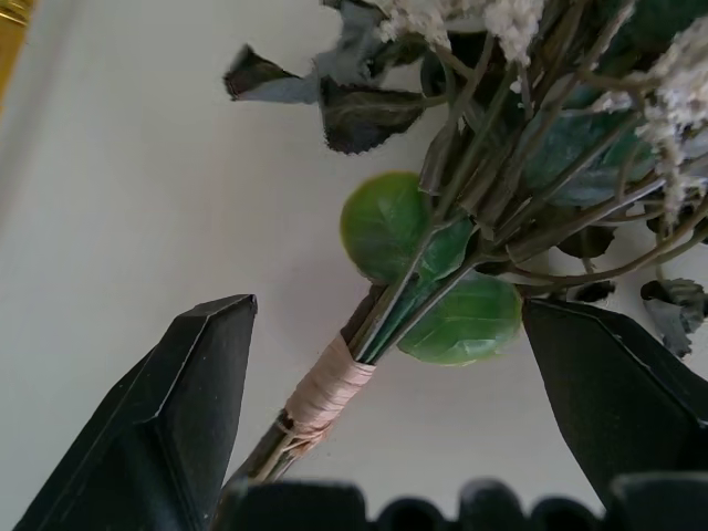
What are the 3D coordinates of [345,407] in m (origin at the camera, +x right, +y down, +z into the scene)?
(-0.001, 0.032, 0.097)

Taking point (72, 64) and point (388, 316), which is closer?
point (388, 316)

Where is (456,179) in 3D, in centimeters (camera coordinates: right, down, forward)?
(2.1, -1.6, 8.5)

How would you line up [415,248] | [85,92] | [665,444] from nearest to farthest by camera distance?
[665,444] < [415,248] < [85,92]

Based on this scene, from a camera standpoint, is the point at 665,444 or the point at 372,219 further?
the point at 372,219

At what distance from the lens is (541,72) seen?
74 millimetres

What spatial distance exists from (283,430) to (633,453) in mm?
72

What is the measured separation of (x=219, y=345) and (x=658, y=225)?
0.10 metres

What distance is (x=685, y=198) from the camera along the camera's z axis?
8.2 centimetres

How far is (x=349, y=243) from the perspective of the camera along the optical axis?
102 mm

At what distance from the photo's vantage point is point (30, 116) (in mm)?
132

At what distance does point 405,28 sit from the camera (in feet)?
0.25

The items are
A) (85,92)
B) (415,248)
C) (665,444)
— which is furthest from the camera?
(85,92)

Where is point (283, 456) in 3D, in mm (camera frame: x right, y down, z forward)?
(-16, 47, 106)

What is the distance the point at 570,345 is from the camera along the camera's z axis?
8.5 cm

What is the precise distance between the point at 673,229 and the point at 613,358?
42 mm

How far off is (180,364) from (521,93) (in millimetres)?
73

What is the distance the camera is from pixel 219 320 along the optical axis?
0.270ft

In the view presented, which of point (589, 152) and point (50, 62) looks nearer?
point (589, 152)

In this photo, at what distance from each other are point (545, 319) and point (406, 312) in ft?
0.10

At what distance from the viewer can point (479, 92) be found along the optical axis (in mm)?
82

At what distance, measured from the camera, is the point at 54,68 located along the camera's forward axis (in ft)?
0.43
